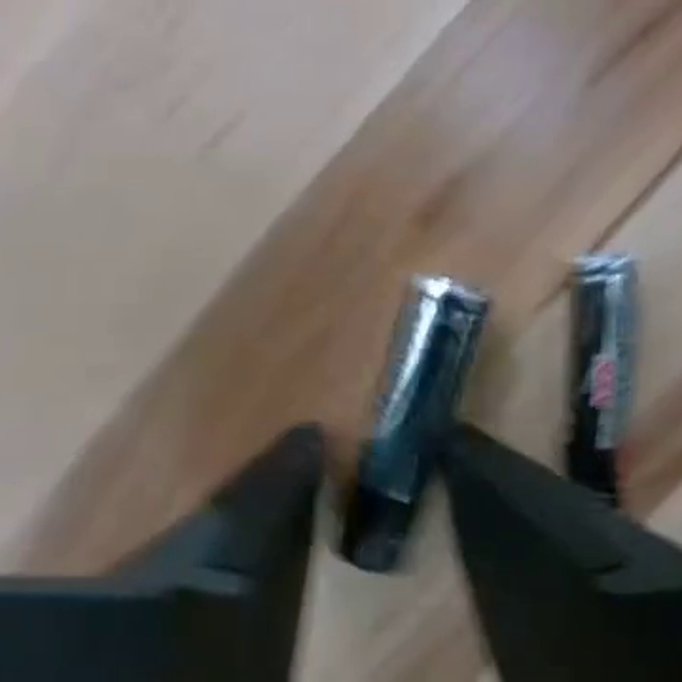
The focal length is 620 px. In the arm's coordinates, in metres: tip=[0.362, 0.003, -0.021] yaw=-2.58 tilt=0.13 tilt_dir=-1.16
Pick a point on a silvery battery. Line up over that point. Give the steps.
Silvery battery: at (413, 379)
Going straight down, the gripper lands at: (389, 452)
Offset right in the picture ≈ 0.002 m
Offset up in the picture ≈ 0.016 m
Picture right, in the arm's axes = (cos(yaw), sin(yaw)) = (cos(-2.58), sin(-2.58)) = (-0.846, -0.533)
Picture up, in the arm's axes = (-sin(yaw), cos(yaw)) = (0.533, -0.846)
Move = offset right × picture right + offset up × picture up = 0.002 × (-0.846, -0.533) + 0.016 × (0.533, -0.846) = (0.007, -0.015) m
Goal = tip + move = (0.362, 0.003) + (0.007, -0.015) = (0.369, -0.012) m
Distance to move = √(0.007² + (-0.015)²) = 0.017 m
Lined up before the move (within 0.02 m)? 0.017 < 0.02, so yes
